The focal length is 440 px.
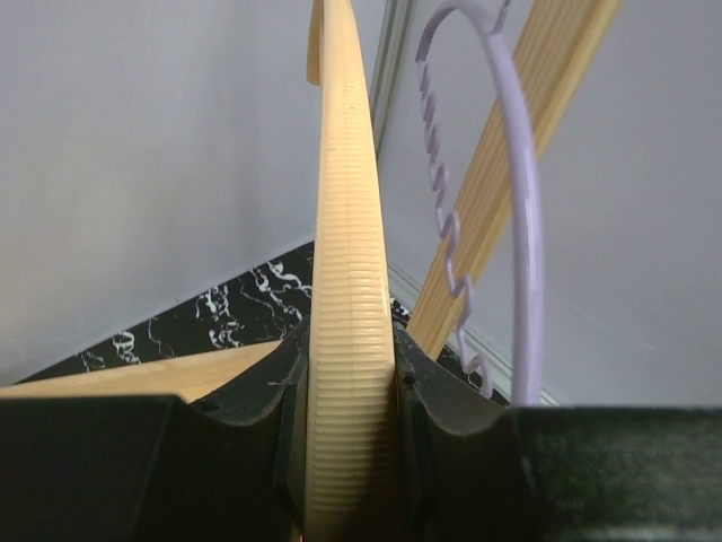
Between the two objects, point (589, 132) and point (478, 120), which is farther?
point (478, 120)

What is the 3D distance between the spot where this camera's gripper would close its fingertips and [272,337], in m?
0.525

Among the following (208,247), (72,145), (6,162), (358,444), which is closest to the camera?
(358,444)

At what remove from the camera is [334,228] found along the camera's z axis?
121mm

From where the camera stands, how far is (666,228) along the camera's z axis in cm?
48.4

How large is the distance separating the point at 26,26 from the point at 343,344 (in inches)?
16.17

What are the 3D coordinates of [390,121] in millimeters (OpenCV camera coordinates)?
(45, -245, 700)

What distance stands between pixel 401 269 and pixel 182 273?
380 mm

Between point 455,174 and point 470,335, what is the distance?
267 millimetres

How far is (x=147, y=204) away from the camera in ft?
1.712

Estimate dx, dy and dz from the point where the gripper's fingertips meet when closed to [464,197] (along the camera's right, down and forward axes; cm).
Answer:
(7.9, -7.9, 18.5)

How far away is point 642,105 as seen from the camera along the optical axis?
44.9cm

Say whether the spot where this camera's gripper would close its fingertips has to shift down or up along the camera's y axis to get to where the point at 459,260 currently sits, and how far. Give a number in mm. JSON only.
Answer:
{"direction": "up", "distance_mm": 31}

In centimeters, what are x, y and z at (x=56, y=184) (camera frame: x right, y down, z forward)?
(-30.4, -9.0, 43.3)

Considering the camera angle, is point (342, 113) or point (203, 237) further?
point (203, 237)

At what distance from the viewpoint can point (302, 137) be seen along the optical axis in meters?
0.633

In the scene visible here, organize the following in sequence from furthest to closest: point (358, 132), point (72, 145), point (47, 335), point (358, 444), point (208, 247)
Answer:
point (208, 247) > point (47, 335) > point (72, 145) > point (358, 132) > point (358, 444)

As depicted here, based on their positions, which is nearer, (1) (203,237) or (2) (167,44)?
(2) (167,44)

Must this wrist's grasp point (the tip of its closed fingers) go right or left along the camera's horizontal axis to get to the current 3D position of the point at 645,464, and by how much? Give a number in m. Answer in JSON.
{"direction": "right", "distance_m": 0.023}

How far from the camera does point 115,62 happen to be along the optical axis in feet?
1.313

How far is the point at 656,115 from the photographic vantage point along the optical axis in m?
0.445

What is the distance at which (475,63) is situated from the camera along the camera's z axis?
0.555 m

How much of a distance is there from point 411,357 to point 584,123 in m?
0.494

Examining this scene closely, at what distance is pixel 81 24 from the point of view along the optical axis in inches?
14.39

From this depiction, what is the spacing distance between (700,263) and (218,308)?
625mm

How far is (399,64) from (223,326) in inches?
18.23

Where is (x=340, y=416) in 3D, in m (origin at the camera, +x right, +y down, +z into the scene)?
(-0.005, 0.031, 0.096)
